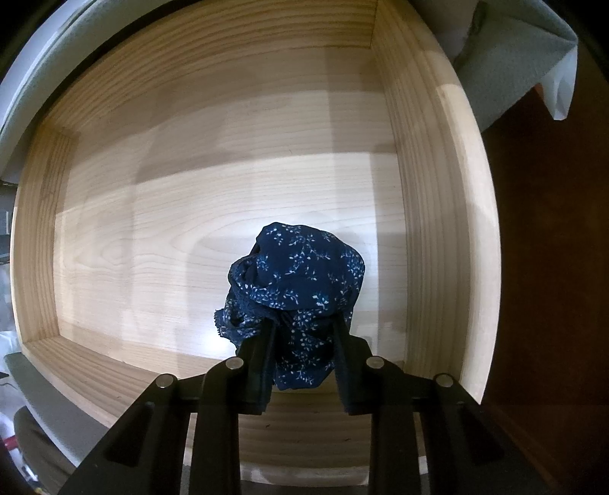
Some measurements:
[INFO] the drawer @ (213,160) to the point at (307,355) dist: 14 centimeters
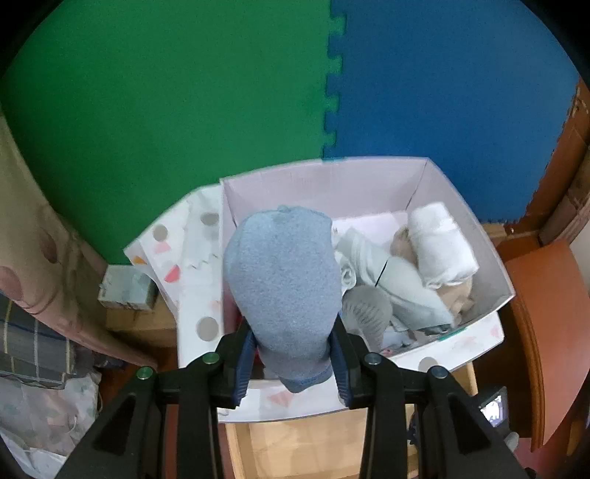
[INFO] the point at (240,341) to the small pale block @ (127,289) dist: 61 centimeters
